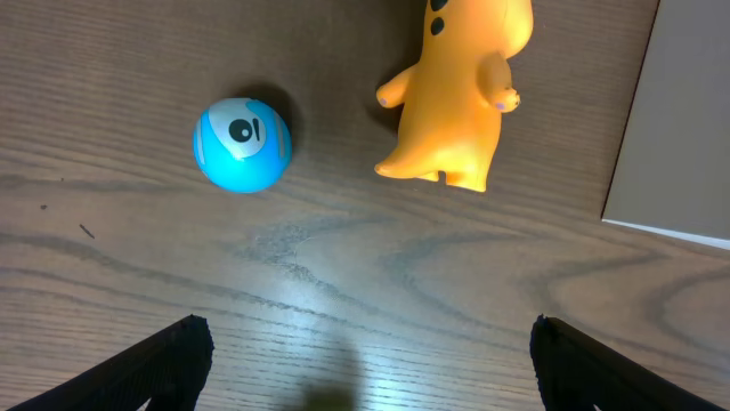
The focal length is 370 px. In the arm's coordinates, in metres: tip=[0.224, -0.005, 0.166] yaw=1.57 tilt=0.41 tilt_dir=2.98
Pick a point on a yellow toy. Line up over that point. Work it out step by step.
Yellow toy: at (454, 90)
Spot straight below the gripper: (350, 238)
Error right in the image ≈ 0.057 m
Error up in the image ≈ 0.093 m
Image right, in the arm's axes = (cos(yaw), sin(yaw)) = (cos(1.57), sin(1.57)) = (0.001, 1.000)
Image up, in the arm's axes = (-sin(yaw), cos(yaw)) = (-1.000, 0.001)
Move = error right × image right + error up × image up = 0.057 × (0.001, 1.000) + 0.093 × (-1.000, 0.001) = (-0.093, 0.057) m
Target = tip + move = (0.224, -0.005) + (-0.093, 0.057) = (0.131, 0.052) m
Length of the move = √((-0.093)² + 0.057²) = 0.109 m
Lined up to begin with (within 0.02 m)? 0.109 ≥ 0.02, so no
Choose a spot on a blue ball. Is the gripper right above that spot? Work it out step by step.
Blue ball: at (242, 137)
Spot straight below the gripper: (350, 238)
Error right in the image ≈ -0.062 m
Error up in the image ≈ 0.066 m
Image right, in the arm's axes = (cos(yaw), sin(yaw)) = (cos(1.57), sin(1.57)) = (0.001, 1.000)
Image up, in the arm's axes = (-sin(yaw), cos(yaw)) = (-1.000, 0.001)
Move = error right × image right + error up × image up = -0.062 × (0.001, 1.000) + 0.066 × (-1.000, 0.001) = (-0.066, -0.062) m
Target = tip + move = (0.224, -0.005) + (-0.066, -0.062) = (0.158, -0.067) m
Length of the move = √((-0.066)² + (-0.062)²) = 0.091 m
Lined up (within 0.02 m)? 0.091 ≥ 0.02, so no
